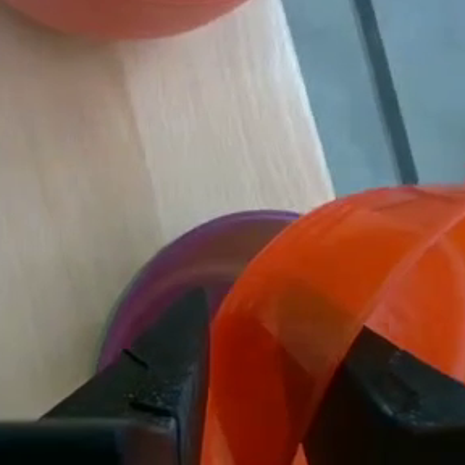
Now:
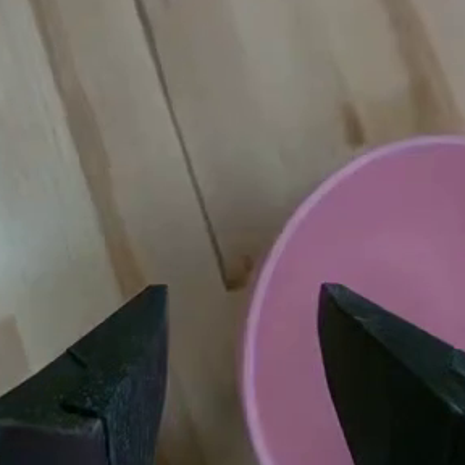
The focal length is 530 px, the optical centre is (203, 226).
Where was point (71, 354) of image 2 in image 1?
on the gripper
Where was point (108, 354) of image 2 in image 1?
on the gripper
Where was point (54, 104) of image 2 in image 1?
out of view
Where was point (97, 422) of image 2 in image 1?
on the gripper
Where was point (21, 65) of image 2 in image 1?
out of view
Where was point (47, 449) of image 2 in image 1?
on the gripper
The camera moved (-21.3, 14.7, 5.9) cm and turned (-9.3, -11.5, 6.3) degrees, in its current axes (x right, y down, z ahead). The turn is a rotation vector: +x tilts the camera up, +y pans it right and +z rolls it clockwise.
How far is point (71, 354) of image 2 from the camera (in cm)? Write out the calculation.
Match in image 1: it moves with the camera, so can't triangulate
Estimated depth ~ 7.3 cm
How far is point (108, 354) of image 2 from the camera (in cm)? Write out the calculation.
Match in image 1: it moves with the camera, so can't triangulate
Estimated depth ~ 7.3 cm
